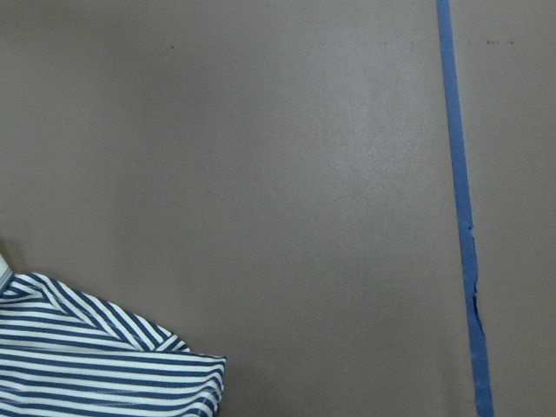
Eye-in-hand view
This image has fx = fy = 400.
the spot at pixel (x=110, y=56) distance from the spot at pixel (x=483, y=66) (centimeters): 29.2
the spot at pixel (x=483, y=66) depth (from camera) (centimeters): 30.5
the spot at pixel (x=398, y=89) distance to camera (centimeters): 30.3
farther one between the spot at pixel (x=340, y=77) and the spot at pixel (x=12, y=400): spot at pixel (x=340, y=77)
